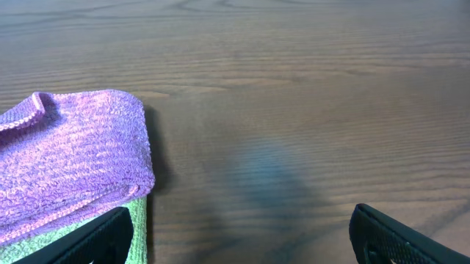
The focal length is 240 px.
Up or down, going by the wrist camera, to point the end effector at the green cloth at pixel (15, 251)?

Down

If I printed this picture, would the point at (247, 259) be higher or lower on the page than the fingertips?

Lower

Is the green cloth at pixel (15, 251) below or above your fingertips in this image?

Below

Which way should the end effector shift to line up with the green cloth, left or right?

Left

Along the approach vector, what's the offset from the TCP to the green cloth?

Approx. 0.039m

